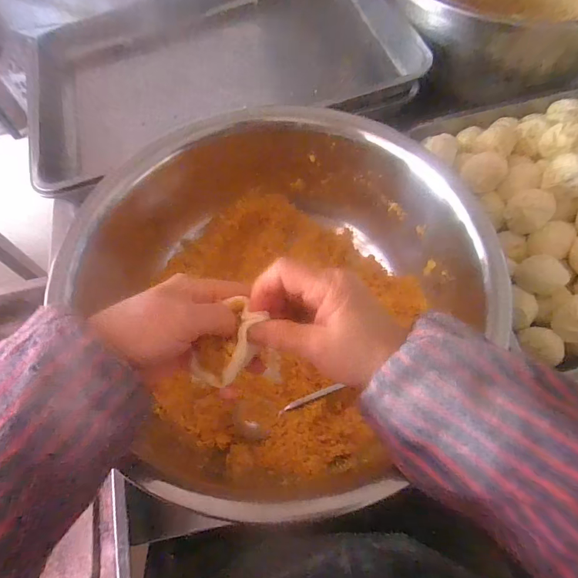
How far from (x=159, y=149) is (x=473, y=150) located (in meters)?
0.415

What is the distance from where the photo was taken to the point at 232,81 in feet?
2.217

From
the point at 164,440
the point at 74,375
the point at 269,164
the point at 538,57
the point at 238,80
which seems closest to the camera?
the point at 74,375

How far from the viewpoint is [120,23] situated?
2.390ft

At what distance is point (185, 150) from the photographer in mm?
454

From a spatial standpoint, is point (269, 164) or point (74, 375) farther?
point (269, 164)

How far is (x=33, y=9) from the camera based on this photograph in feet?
5.156

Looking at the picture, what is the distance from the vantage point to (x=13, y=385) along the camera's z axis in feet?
0.673

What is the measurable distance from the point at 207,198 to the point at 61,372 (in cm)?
32.8

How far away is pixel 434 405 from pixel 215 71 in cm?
67.0

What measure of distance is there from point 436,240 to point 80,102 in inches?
24.52

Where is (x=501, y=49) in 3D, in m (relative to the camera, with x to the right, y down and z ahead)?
(0.309, -0.348, 0.585)

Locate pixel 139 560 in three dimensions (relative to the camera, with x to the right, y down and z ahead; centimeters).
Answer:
(-18.6, 33.7, 45.7)

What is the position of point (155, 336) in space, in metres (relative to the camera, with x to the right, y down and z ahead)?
(-0.085, 0.031, 0.241)

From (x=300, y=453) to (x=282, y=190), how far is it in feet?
1.081

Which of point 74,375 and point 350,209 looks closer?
point 74,375

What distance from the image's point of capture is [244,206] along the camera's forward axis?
522mm

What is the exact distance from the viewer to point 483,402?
233 millimetres

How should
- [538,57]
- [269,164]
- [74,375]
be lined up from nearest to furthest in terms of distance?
[74,375] < [269,164] < [538,57]

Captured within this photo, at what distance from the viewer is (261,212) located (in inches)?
20.94

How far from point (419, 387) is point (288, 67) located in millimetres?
630

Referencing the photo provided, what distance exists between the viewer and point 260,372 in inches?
18.07

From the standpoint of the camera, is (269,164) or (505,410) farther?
(269,164)
